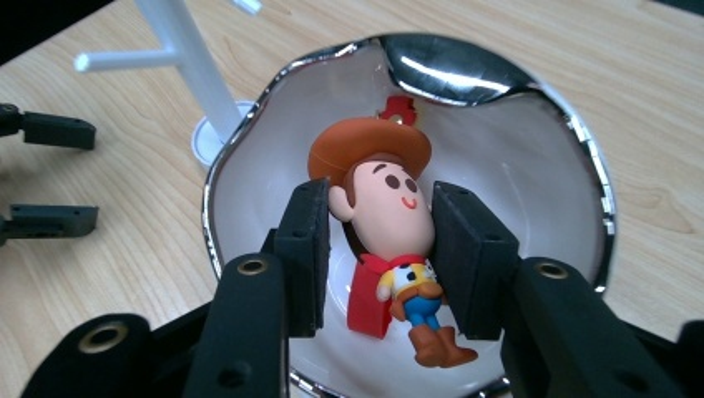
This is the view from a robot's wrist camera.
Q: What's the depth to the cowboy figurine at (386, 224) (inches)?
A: About 3.5 inches
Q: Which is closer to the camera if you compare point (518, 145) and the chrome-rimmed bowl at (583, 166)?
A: The chrome-rimmed bowl at (583, 166)
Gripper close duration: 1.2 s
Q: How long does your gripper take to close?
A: 1.2 s
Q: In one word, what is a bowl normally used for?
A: Holding
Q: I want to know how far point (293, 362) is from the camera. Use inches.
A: About 4.5 inches
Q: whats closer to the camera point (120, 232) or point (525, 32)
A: Point (120, 232)
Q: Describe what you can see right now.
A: A cowboy figurine with a brown hat lies in a white bowl with a shiny silver rim on a light wooden surface, between two black gripper fingers.
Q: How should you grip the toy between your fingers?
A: Gently, without squeezing too hard.
